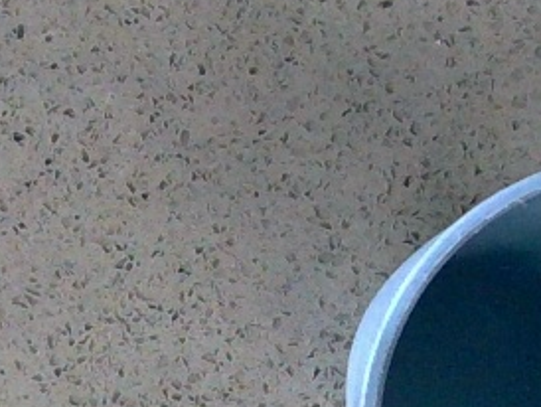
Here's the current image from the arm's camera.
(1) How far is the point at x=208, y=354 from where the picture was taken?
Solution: 21.3cm
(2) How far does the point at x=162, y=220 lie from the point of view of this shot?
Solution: 21.9cm
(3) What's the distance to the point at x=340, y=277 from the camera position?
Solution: 21.7cm
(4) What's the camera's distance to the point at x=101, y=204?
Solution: 21.9cm
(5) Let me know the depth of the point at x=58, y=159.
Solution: 22.1cm
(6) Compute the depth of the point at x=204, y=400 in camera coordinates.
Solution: 21.2cm
